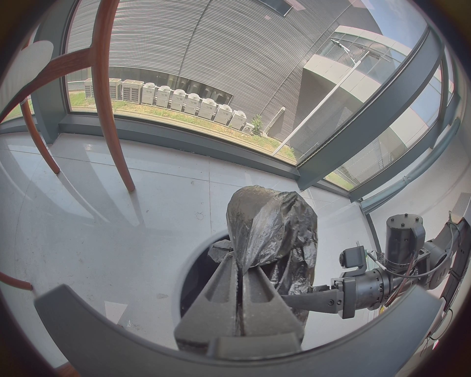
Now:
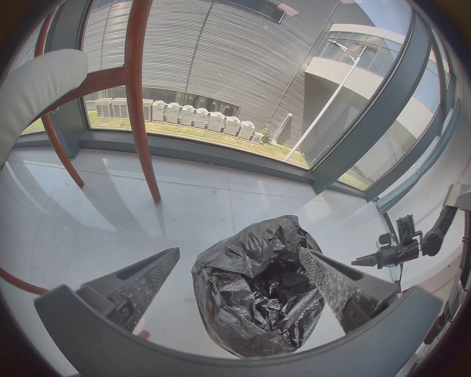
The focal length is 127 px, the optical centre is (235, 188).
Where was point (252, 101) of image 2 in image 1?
[243, 90]
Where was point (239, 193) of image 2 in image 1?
[221, 185]
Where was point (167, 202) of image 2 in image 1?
[142, 192]
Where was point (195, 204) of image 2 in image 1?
[174, 195]
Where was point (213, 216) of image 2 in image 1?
[191, 208]
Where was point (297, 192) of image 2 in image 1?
[281, 188]
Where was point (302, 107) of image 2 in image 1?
[296, 103]
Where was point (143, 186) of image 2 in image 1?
[120, 174]
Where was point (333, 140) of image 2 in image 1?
[324, 139]
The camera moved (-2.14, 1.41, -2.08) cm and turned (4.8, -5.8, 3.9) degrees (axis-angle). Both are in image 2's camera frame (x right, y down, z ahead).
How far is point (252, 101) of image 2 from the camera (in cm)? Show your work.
Same point in image 1: (243, 90)
Lens distortion: too large to triangulate
Depth ≈ 47.3 cm
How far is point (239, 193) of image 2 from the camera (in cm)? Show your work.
Same point in image 1: (221, 185)
Lens distortion: small
Corrected for the turn = (221, 185) rotated by (-4.8, 5.8, -3.9) degrees = (234, 196)
Shift in x = 234 - 239 = -5 px, too small to triangulate
Depth ≈ 56.9 cm
